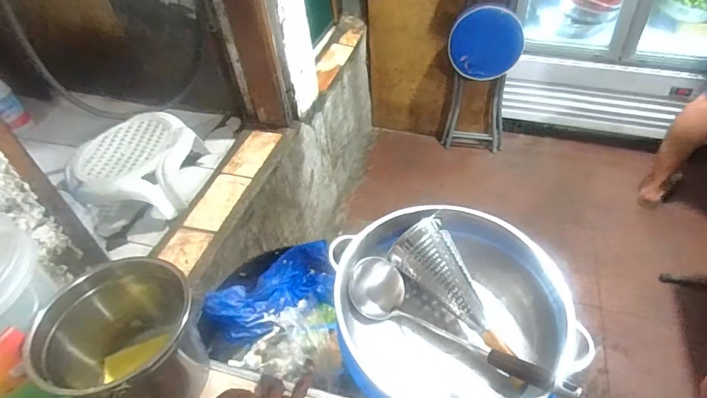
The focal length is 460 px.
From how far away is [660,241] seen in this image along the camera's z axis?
165.1 cm

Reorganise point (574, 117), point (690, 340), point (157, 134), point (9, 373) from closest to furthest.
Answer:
point (9, 373) < point (157, 134) < point (690, 340) < point (574, 117)

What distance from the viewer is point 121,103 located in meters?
1.689

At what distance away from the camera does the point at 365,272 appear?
2.434 ft

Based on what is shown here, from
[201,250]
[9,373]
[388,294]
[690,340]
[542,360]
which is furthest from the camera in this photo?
[690,340]

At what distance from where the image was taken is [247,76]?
136.7cm

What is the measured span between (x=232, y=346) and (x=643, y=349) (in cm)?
126.7

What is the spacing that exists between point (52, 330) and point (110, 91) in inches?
54.22

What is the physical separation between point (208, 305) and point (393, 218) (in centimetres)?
48.2

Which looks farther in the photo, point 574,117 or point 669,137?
point 574,117

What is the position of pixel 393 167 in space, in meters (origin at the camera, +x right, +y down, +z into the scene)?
(0.189, -0.149, 2.119)

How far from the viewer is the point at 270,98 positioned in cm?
138.7

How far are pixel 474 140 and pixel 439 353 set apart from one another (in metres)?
1.553

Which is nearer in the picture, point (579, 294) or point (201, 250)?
point (201, 250)

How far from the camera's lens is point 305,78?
1457 millimetres

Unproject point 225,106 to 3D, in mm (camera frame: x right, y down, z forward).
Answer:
(-443, -325, 1628)

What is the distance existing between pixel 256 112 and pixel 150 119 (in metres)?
0.296

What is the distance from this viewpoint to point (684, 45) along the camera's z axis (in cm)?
179.9

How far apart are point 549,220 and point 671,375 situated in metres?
0.700

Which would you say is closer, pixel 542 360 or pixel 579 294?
pixel 542 360

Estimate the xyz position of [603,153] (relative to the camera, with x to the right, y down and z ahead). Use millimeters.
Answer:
(1058, -191, 1849)

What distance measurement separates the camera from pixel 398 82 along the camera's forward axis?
6.851 feet

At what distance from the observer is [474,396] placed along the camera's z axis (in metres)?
0.650
